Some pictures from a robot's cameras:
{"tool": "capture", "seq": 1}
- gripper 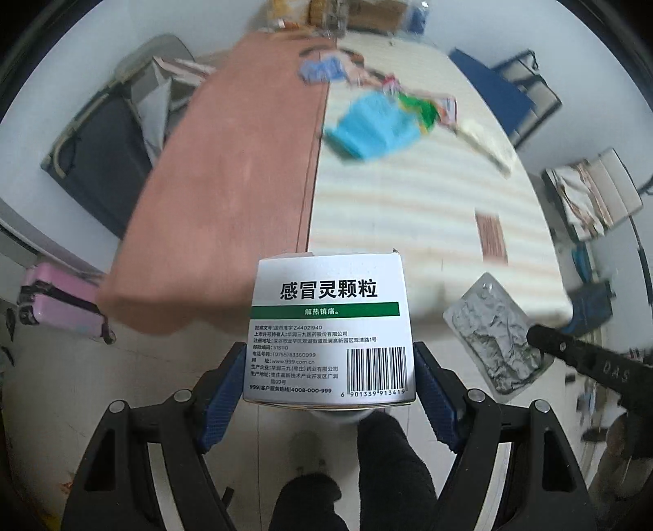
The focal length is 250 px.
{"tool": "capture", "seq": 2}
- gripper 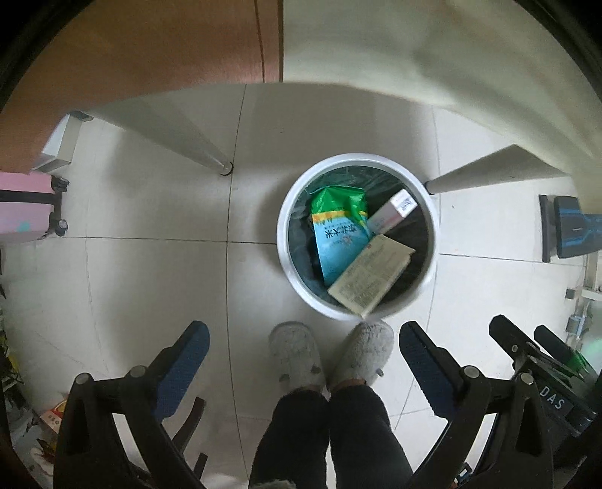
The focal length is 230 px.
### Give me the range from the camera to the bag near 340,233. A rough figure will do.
About 396 millimeters.

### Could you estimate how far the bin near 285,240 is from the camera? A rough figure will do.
Estimated at 357 millimeters.

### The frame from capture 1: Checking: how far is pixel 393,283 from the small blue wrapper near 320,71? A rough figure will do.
I'd say 524 millimeters.

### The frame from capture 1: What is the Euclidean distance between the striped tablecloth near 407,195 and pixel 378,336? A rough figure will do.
Around 271 millimeters, point to point.

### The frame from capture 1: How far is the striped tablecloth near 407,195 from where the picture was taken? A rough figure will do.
The striped tablecloth near 407,195 sits about 321 millimeters away.

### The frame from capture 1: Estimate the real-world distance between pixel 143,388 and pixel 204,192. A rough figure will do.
It comes to 997 millimeters.

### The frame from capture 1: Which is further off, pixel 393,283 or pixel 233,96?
Farther: pixel 233,96

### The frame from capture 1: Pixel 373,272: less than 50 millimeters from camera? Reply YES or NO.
NO

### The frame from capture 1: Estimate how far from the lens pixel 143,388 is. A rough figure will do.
Maybe 790 millimeters.

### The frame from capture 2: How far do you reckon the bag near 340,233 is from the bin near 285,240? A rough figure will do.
Somewhere around 101 millimeters.

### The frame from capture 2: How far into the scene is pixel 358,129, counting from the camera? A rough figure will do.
The camera is 578 millimeters from pixel 358,129.

